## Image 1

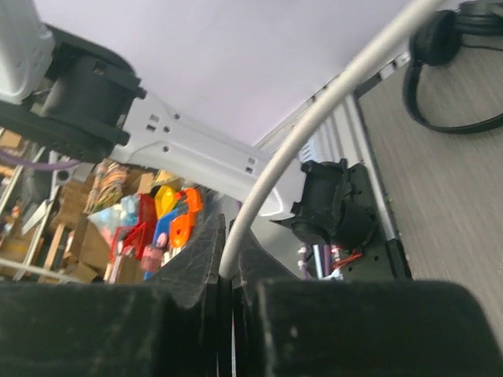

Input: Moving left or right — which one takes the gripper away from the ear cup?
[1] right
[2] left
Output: 2
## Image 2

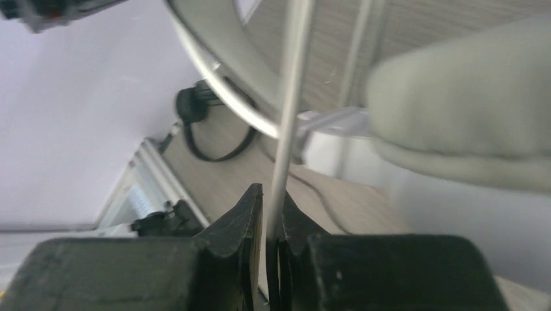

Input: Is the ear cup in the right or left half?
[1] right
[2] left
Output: 2
